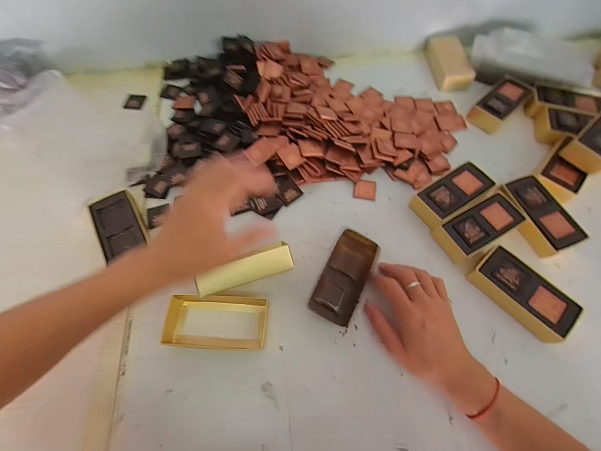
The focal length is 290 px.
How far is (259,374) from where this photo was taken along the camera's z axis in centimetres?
33.9

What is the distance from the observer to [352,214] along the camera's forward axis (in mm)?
438

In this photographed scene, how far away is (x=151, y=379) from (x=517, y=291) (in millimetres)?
444

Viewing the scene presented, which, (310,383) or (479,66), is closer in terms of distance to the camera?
(310,383)

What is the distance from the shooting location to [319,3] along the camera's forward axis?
1.878 ft

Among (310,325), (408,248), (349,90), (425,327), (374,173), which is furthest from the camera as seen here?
(349,90)

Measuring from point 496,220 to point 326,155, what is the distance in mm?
255

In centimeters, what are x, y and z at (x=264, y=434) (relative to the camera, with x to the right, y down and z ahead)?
(-3.8, 22.3, 31.3)

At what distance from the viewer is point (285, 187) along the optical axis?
448 millimetres

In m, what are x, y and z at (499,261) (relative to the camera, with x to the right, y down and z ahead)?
(0.253, 0.046, 0.372)

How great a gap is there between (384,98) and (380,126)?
10.2 cm

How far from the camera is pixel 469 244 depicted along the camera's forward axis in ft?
1.260

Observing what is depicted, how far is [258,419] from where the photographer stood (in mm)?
319

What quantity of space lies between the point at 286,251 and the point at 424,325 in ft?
0.567

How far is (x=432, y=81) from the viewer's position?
583 millimetres

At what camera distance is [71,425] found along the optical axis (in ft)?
1.045

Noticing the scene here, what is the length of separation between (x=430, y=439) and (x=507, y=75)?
613mm

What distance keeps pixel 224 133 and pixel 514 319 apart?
484 mm

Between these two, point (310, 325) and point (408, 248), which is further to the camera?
point (408, 248)

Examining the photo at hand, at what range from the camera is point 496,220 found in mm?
400

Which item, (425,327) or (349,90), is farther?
(349,90)

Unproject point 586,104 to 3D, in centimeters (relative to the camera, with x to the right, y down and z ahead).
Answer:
(49.3, -20.8, 50.5)

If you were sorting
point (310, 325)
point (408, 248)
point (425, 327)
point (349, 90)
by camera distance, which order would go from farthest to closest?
1. point (349, 90)
2. point (408, 248)
3. point (310, 325)
4. point (425, 327)
